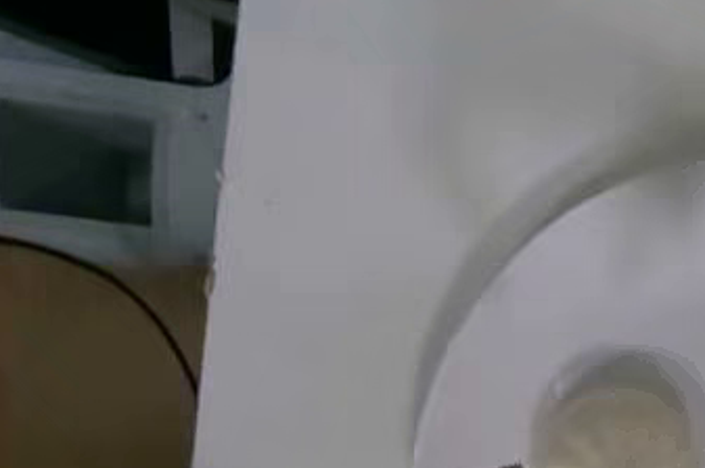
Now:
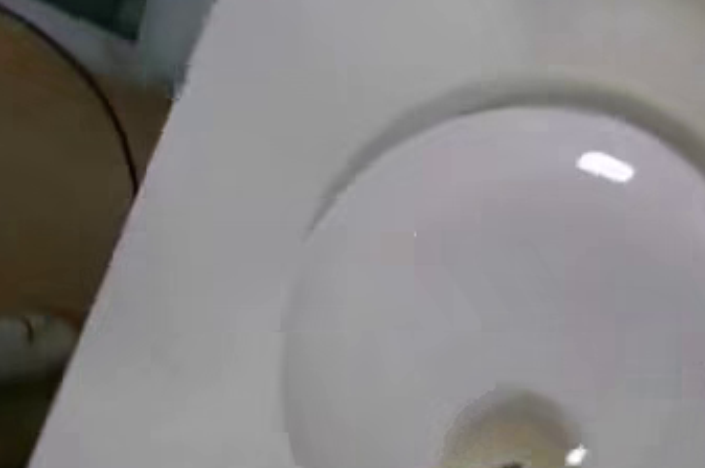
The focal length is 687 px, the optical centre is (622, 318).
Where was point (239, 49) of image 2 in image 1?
[266, 214]
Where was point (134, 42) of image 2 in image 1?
[150, 224]
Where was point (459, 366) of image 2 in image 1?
out of view
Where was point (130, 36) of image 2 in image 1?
[145, 220]
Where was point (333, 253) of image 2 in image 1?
[452, 434]
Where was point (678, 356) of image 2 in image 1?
out of view
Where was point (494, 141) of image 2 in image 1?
[610, 229]
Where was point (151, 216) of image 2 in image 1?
[218, 451]
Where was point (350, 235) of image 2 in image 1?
[466, 404]
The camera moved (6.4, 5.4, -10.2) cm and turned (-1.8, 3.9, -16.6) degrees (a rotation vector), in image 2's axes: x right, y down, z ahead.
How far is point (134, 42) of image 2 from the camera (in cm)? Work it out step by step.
In image 1: (150, 224)
Lens distortion: small
Corrected for the turn = (150, 224) rotated by (1.8, -3.9, 16.6) degrees = (128, 51)
Shift in y = 51 − 42 = 9 px, too small to triangulate
Estimated depth ≈ 86.5 cm
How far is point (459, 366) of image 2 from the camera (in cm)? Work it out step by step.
In image 1: out of view, so can't triangulate
Estimated depth ≈ 44.1 cm
